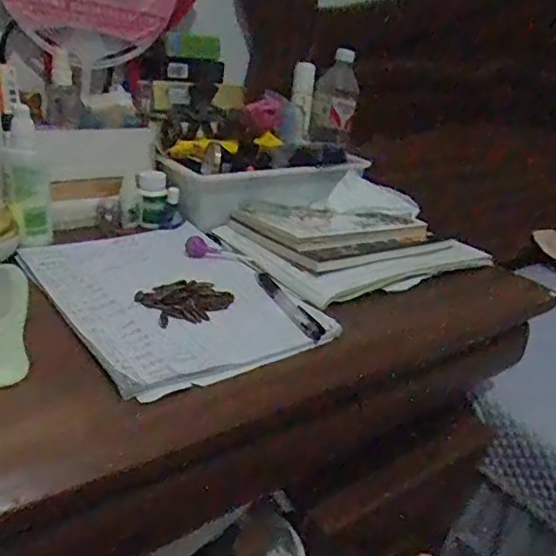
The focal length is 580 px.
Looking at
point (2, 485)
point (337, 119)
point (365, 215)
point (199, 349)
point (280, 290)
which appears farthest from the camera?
point (337, 119)

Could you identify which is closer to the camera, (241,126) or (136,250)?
(136,250)

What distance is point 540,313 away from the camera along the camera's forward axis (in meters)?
0.74

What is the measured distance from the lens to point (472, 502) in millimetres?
830

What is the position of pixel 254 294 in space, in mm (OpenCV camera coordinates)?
(-24, 17, 583)

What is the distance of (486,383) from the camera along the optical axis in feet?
2.64

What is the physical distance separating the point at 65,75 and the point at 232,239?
0.28 meters

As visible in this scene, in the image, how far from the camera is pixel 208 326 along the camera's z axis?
0.52 metres

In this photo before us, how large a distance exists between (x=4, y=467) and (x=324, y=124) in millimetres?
711

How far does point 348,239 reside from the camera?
0.66 m

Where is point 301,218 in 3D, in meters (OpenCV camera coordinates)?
(0.029, -0.072, 0.703)

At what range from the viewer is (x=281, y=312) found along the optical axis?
553 millimetres

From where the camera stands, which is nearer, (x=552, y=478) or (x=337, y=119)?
(x=552, y=478)

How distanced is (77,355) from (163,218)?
309 millimetres

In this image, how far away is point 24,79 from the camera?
70.1cm

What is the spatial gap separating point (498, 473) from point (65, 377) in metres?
0.63

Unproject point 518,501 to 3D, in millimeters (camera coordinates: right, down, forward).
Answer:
(327, 304, 785)

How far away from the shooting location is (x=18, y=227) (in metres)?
0.62

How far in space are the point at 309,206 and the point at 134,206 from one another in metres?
0.22

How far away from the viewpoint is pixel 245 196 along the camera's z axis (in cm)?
71.4

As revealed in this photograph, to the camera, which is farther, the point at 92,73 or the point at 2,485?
the point at 92,73

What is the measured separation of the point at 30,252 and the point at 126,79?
0.30 metres

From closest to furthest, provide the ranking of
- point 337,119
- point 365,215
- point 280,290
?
1. point 280,290
2. point 365,215
3. point 337,119
